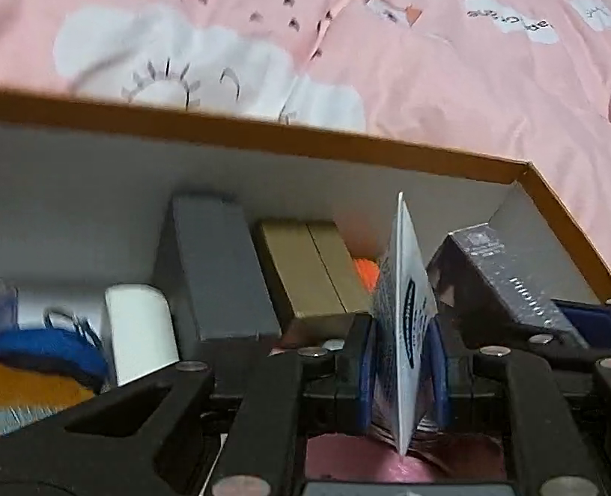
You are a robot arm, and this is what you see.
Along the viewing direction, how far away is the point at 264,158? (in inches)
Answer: That's 9.4 in.
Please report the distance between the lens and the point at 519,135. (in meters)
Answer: It's roughly 0.394 m from the lens.
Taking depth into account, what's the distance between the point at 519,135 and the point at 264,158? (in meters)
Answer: Somewhere around 0.242 m.
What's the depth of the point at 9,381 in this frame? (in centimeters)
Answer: 17.0 cm.
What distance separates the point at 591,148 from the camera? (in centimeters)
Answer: Somewhere near 42.9 cm.
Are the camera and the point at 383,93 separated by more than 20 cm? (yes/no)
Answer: yes
